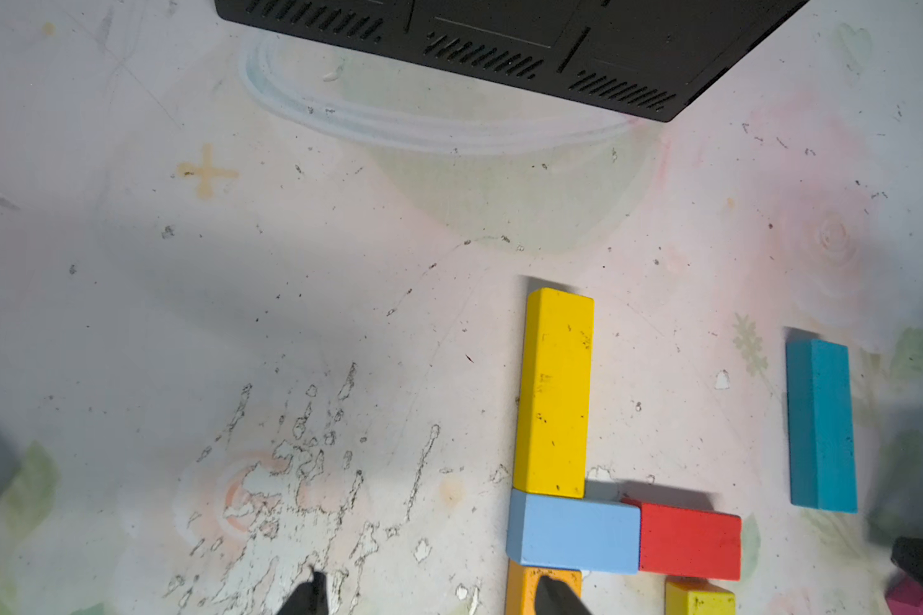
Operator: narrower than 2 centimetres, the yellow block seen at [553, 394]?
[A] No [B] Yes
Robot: [A] No
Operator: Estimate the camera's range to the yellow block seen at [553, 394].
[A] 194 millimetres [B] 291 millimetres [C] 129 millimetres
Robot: [A] 194 millimetres
